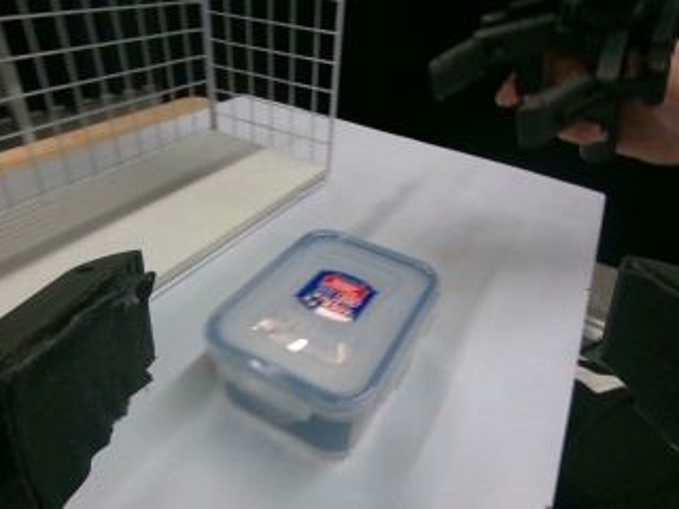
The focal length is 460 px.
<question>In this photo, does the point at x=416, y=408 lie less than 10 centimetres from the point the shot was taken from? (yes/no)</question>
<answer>No.</answer>
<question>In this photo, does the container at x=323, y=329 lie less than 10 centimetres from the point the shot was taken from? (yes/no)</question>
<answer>No.</answer>
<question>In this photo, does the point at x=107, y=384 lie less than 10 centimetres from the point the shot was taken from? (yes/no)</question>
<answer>Yes.</answer>
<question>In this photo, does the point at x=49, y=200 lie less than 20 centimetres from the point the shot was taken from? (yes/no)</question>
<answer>No.</answer>
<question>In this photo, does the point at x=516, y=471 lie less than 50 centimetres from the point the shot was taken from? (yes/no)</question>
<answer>Yes.</answer>
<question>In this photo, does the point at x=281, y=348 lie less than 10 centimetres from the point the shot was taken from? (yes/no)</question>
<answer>No.</answer>
